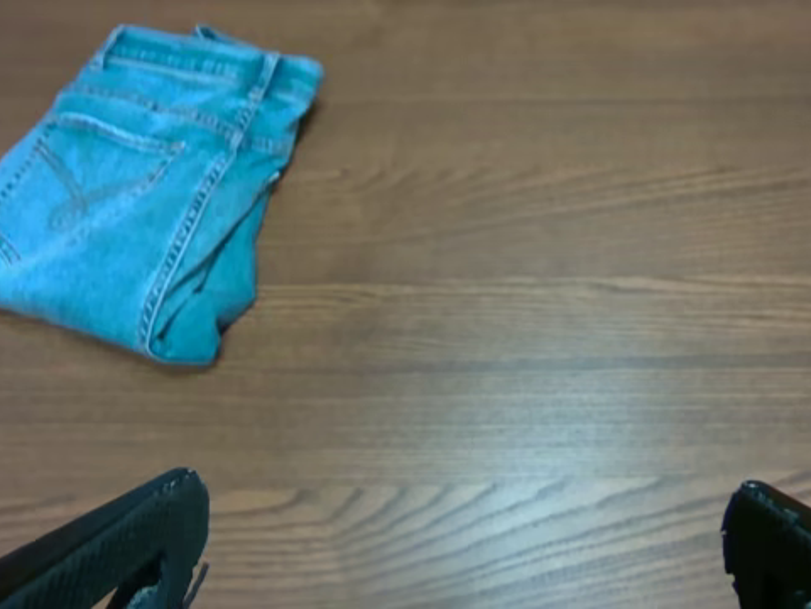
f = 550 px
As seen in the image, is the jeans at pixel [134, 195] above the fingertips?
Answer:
Yes.
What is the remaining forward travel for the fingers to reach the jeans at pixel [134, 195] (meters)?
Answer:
0.35 m.
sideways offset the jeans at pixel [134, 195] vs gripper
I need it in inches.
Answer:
10 in to the left.
